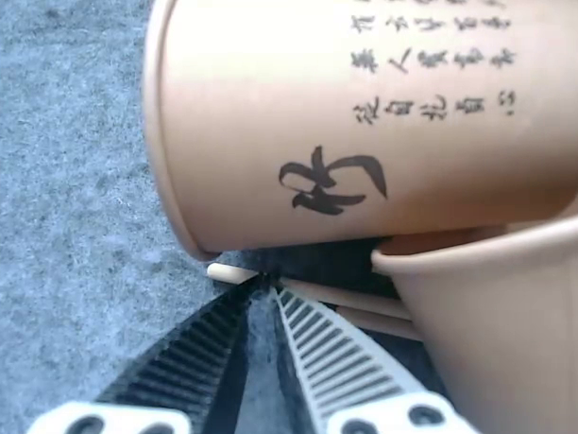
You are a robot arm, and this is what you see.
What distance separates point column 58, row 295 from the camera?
Maybe 15.1 cm.

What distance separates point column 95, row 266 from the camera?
Maybe 15.1 cm.

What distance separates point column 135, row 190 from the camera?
Maybe 15.3 cm.

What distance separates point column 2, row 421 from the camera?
Maybe 14.6 cm.

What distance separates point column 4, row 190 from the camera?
Maybe 16.5 cm.

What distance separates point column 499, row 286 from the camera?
Maybe 6.3 cm.

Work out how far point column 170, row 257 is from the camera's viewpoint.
Depth: 14.6 cm.

